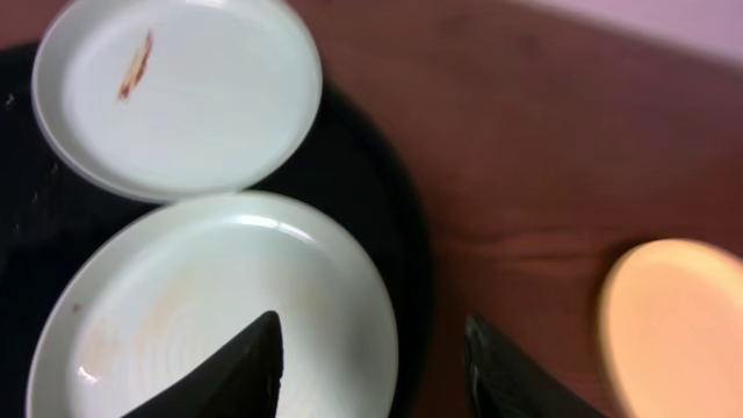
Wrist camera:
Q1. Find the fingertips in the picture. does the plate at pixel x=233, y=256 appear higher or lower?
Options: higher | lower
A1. higher

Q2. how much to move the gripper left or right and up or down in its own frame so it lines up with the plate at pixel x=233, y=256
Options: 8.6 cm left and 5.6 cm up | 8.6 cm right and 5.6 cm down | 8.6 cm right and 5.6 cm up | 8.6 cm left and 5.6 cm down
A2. 8.6 cm left and 5.6 cm down

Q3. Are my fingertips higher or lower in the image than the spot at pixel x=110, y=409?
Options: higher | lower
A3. higher

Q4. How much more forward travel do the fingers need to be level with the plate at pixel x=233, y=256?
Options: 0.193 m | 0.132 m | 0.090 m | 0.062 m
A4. 0.132 m

